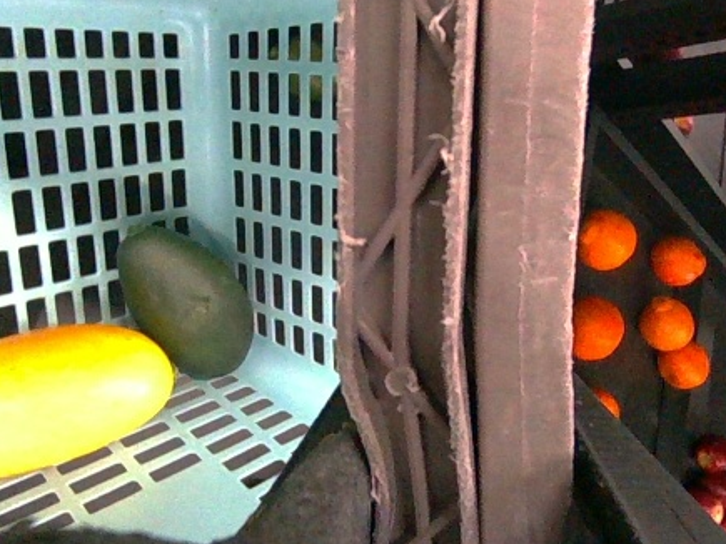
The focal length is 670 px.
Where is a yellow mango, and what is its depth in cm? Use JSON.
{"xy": [34, 401], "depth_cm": 27.6}
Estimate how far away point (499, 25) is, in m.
0.073
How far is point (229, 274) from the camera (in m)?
0.342
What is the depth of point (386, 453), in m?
0.079
